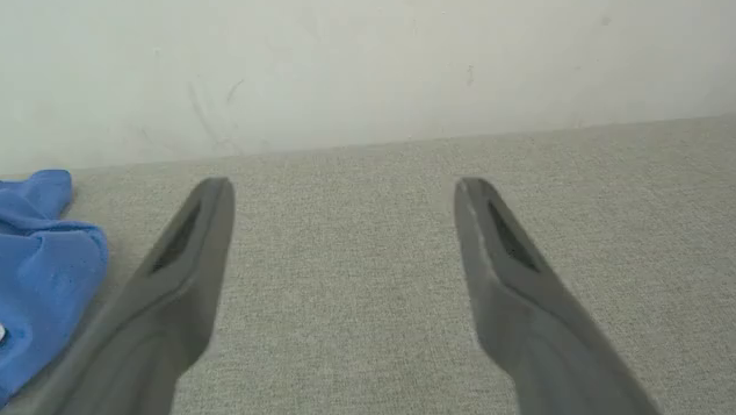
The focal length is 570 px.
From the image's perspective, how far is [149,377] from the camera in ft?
0.242

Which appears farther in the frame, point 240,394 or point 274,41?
point 274,41

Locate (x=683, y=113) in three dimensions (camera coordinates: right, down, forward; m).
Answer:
(0.328, -0.097, 0.592)

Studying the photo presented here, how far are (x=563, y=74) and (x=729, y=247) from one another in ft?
0.919

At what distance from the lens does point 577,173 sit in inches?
15.33

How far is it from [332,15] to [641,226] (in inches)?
12.04

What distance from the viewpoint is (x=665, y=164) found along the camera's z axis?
395 mm

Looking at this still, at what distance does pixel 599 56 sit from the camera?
0.543 metres

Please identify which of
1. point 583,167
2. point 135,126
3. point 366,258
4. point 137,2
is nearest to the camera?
point 366,258

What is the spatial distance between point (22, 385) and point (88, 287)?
0.156 ft

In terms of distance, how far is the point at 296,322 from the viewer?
0.287 m

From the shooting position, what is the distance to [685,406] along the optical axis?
24.4 cm

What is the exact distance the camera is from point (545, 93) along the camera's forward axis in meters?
0.566

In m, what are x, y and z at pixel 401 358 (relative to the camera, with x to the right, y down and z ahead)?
(0.014, 0.066, 0.267)

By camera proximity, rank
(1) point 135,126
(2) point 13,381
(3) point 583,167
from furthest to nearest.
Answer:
(1) point 135,126 > (3) point 583,167 > (2) point 13,381

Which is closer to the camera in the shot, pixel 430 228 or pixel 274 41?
pixel 430 228

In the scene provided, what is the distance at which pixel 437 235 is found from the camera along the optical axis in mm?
337

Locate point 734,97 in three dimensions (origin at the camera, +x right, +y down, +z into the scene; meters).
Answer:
(0.381, -0.113, 0.586)

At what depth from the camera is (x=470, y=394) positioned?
25.3 cm

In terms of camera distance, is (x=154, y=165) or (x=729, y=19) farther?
(x=729, y=19)

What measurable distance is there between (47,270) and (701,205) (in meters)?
0.359

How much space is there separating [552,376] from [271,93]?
0.500m

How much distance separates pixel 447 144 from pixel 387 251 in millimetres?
141
